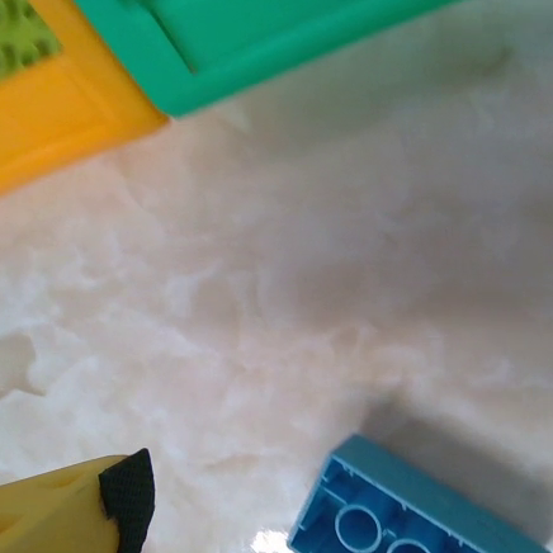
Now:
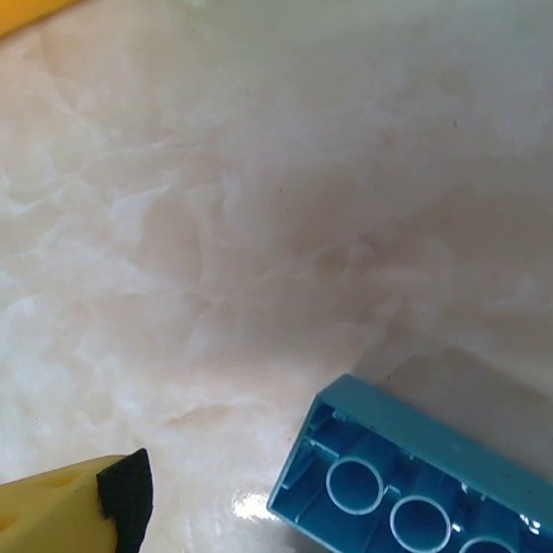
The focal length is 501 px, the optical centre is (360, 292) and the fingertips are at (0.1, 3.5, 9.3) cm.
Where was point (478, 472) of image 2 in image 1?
[460, 522]
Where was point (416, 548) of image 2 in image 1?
out of view
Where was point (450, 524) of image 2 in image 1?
out of view
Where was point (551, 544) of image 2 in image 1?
out of view
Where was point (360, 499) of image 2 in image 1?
[362, 540]
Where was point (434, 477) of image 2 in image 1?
[425, 524]
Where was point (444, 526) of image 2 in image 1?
out of view
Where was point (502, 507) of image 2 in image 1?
out of view
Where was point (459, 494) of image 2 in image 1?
[446, 539]
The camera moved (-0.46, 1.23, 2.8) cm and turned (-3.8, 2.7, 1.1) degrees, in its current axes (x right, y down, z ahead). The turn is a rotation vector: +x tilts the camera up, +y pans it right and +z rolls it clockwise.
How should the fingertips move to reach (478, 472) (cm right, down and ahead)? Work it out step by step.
Same point in image 1: (460, 522)
Lens distortion: small
Corrected for the turn = (460, 522) rotated by (3.8, -2.7, -1.1) degrees = (437, 480)
Parallax in x = 437 - 478 = -41 px
Pixels from centre = 437 - 360 = 77 px
Depth = (focal length * move right - pixels from centre * move ahead) / parallax = (501 * (-0.46) - 77 * 2.8) / (-41) = (-230.46 - 215.6) / (-41) = -446.06 / (-41) = 10.9 cm
Right of the camera = (x - centre x) * depth / focal length = (478 - 360) * 10.9 / 501 = 2.6 cm
Down from the camera = (y - centre y) * depth / focal length = (472 - 292) * 10.9 / 501 = 3.9 cm
Offset = (right, down, depth) - fingertips = (2.6, 3.9, 10.9) - (0.1, 3.5, 9.3) = (2.5, 0.4, 1.6) cm
If I closed now, would that point be between the fingertips? maybe
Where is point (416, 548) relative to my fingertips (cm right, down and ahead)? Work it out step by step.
Same point in image 1: out of view, so can't triangulate
Depth ≈ 10.5 cm
Right of the camera = (x - centre x) * depth / focal length = (416 - 360) * 10.5 / 501 = 1.2 cm
Down from the camera = (y - centre y) * depth / focal length = (548 - 292) * 10.5 / 501 = 5.4 cm
Offset = (right, down, depth) - fingertips = (1.2, 5.4, 10.5) - (0.1, 3.5, 9.3) = (1.1, 1.9, 1.2) cm
If I closed now, would that point be between the fingertips? no
